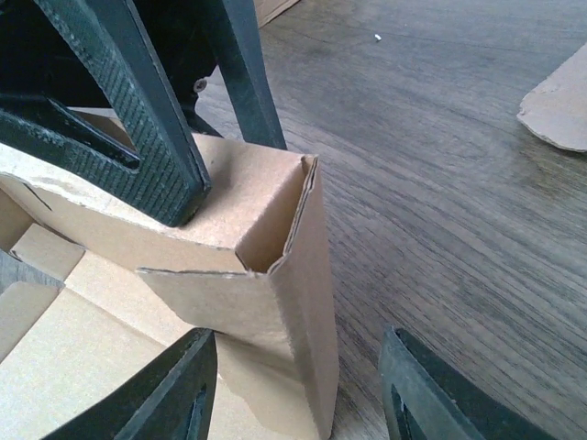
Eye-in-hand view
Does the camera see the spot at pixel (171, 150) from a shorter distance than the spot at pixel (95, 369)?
yes

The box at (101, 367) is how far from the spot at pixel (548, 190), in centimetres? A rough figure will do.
approximately 28 cm

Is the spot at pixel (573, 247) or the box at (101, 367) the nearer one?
the spot at pixel (573, 247)

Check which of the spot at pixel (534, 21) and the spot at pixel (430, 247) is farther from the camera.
the spot at pixel (534, 21)

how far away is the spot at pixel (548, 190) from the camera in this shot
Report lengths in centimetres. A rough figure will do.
approximately 19 cm

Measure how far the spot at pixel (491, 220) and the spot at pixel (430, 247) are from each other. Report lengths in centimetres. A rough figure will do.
approximately 4 cm

